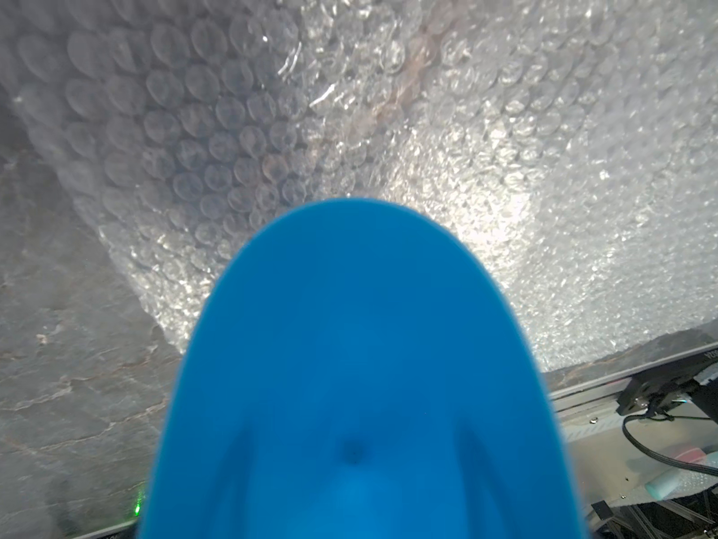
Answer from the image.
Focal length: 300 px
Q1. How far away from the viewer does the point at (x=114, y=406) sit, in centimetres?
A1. I'd estimate 16.6 centimetres.

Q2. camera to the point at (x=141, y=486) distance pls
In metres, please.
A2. The depth is 0.219 metres.

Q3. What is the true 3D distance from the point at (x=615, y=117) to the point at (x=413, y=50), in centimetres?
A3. Around 10.2 centimetres, point to point.

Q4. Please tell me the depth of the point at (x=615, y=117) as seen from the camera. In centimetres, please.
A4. 13.8 centimetres.

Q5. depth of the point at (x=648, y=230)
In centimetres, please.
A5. Around 18.7 centimetres.

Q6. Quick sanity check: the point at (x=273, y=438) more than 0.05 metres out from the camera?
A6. yep

